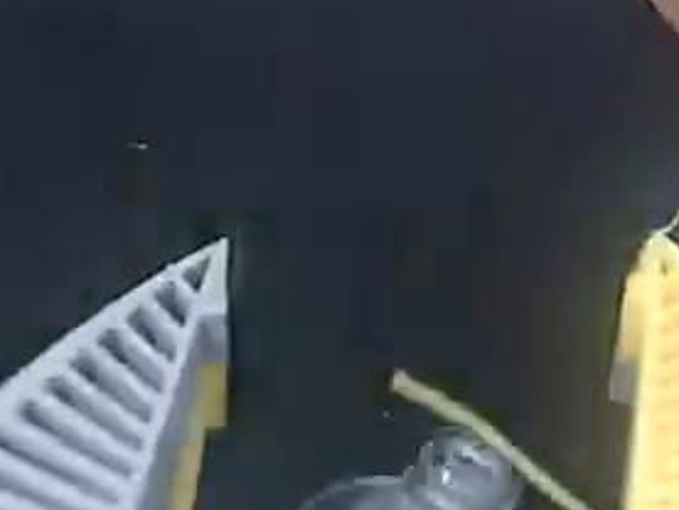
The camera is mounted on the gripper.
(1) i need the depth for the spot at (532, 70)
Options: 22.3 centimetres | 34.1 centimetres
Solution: 34.1 centimetres
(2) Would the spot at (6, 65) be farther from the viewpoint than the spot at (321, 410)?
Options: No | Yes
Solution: Yes
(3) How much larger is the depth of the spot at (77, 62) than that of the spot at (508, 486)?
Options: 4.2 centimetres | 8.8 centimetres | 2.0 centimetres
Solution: 8.8 centimetres
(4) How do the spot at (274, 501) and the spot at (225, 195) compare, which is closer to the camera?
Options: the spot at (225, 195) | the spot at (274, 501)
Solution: the spot at (274, 501)
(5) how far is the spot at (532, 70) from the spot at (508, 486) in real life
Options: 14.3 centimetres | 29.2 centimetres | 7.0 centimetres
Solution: 14.3 centimetres
